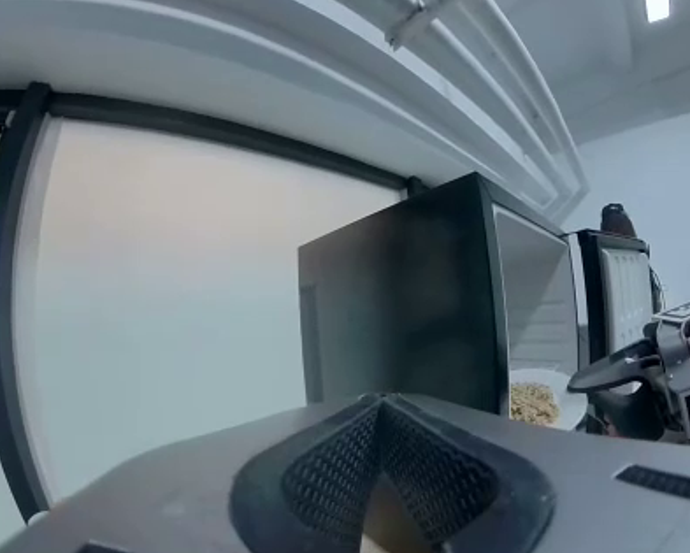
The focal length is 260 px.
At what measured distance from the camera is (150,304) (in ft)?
2.311

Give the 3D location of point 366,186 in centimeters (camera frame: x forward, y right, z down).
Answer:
(124.6, 9.8, -43.7)

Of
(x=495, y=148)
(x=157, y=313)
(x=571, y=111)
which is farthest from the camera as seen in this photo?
(x=571, y=111)

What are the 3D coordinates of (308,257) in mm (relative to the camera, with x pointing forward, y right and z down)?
(431, -60, -31)

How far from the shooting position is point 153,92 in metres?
0.650

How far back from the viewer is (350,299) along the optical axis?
13.15 inches

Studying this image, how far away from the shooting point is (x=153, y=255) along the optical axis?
726 millimetres

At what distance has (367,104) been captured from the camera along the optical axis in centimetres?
88.4

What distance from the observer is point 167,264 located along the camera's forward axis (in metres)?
0.745

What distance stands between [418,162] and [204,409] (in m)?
1.354

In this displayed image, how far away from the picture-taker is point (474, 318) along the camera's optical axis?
7.71 inches

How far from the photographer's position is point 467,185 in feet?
0.653

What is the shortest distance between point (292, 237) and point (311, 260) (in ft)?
1.983

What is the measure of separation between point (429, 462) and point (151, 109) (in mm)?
1107

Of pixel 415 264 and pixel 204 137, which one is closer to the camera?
pixel 415 264

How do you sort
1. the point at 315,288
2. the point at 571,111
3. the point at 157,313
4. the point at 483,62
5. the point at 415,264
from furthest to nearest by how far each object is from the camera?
the point at 571,111
the point at 483,62
the point at 157,313
the point at 315,288
the point at 415,264

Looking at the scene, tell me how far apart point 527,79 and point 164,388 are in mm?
1774

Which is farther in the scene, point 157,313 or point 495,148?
point 495,148

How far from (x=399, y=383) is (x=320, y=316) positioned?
171mm

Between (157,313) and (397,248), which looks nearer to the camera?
(397,248)

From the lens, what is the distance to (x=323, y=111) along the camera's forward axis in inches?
33.27

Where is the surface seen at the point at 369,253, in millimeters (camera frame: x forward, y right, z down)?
(302, 28, -26)
